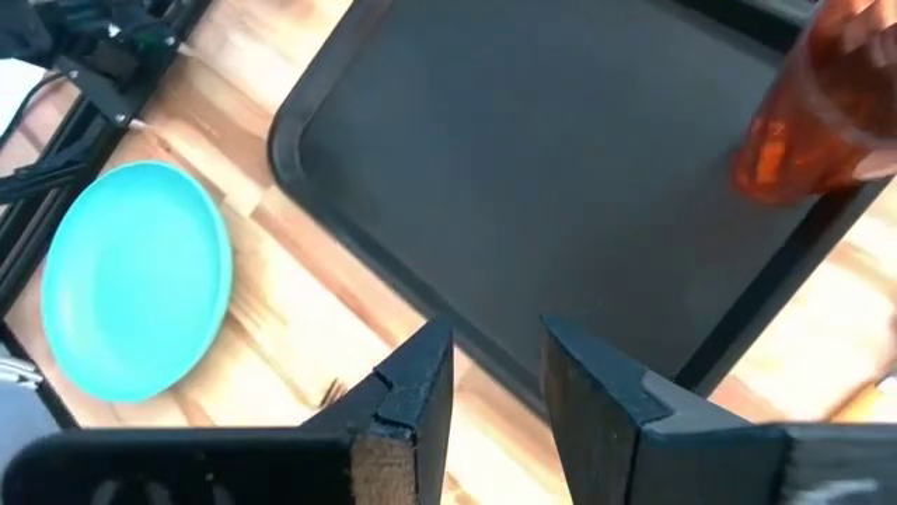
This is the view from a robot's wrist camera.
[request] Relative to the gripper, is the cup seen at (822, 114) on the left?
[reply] Nope
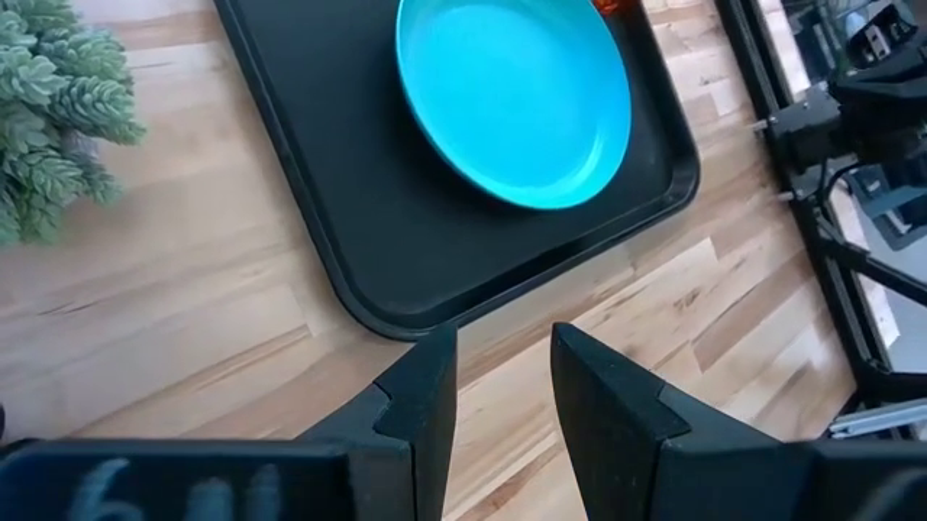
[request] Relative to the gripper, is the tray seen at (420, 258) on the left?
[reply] Yep
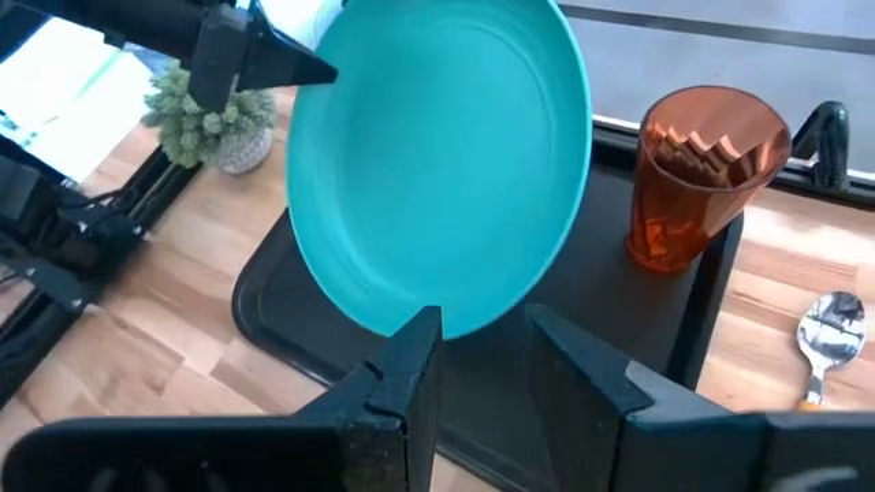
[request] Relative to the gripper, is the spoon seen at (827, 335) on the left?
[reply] Nope
